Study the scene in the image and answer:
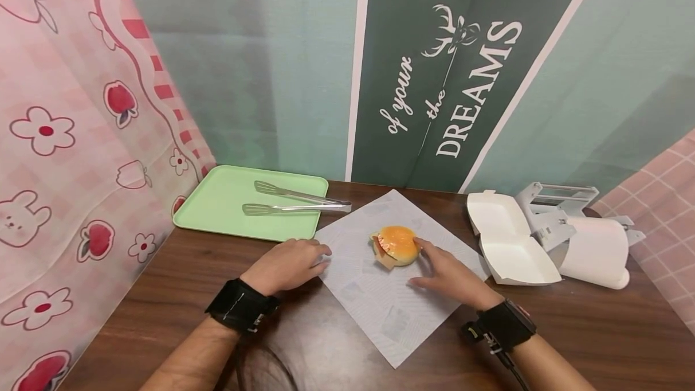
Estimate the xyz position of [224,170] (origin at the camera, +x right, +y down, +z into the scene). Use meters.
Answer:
(-0.313, -0.071, 0.670)

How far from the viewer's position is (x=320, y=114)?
55.4 centimetres

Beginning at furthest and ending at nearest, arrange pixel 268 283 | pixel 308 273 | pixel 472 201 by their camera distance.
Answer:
pixel 472 201 → pixel 308 273 → pixel 268 283

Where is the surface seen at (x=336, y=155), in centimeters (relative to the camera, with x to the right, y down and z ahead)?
(-2.7, -10.6, 64.0)

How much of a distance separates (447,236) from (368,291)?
0.23 meters

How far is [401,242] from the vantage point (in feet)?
1.70

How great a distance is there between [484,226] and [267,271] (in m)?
0.47

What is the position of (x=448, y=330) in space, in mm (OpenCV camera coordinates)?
(171, 253, 446)

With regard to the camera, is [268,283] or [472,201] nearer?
[268,283]

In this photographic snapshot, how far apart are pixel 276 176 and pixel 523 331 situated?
22.88 inches

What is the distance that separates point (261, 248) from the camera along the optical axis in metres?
0.54

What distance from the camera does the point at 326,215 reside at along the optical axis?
0.60 meters

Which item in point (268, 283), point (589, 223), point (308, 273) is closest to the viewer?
point (268, 283)

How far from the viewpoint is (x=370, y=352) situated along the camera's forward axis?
0.42 meters

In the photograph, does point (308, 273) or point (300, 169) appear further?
point (300, 169)

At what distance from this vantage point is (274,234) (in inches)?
22.07

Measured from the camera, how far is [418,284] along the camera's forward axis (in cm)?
46.3

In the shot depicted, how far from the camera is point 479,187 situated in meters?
0.67

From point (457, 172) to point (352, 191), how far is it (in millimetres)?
262

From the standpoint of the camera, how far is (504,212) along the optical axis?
2.026 feet

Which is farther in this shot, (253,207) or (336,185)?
(336,185)

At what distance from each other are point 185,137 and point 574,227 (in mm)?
812

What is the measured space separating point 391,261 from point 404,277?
4.8cm
